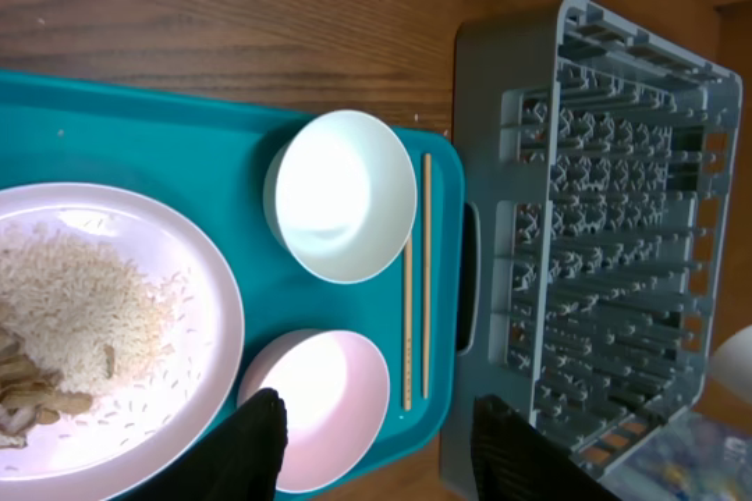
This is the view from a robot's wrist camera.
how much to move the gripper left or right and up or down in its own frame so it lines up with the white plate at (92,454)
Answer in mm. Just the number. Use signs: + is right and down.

[-175, 159]

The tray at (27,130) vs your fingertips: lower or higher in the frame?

higher

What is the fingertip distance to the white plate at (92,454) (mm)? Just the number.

265

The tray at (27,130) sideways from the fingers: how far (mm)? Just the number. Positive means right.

-187

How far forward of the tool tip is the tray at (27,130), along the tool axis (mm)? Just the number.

170

